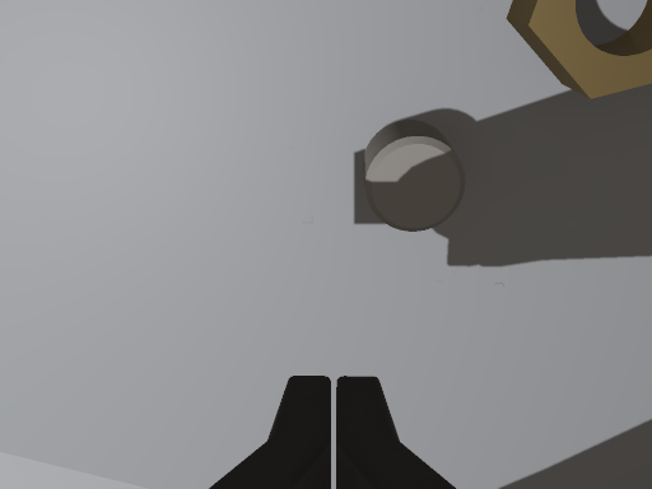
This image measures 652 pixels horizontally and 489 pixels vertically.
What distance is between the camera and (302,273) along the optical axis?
7.33 inches

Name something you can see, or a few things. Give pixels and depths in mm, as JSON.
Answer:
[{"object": "cylinder", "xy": [411, 176], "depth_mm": 153}]

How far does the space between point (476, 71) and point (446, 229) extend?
0.04m

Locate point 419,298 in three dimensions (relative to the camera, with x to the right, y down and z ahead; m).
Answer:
(0.027, 0.016, 0.189)

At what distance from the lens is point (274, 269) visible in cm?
18.6

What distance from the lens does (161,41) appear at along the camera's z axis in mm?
162

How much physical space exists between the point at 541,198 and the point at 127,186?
0.11 metres

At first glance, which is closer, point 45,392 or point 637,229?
point 637,229

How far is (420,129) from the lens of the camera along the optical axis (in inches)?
6.20

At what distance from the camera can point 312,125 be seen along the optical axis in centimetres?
16.9

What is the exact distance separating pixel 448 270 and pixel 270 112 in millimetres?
67

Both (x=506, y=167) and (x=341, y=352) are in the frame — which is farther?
(x=341, y=352)

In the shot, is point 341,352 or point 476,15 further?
point 341,352

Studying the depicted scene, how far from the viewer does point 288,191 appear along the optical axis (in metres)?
0.18

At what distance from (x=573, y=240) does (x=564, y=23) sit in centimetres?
6.5

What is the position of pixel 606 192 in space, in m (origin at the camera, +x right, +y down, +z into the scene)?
(0.076, -0.014, 0.175)

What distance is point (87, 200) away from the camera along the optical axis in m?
0.18

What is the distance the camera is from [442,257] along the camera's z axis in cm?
18.3
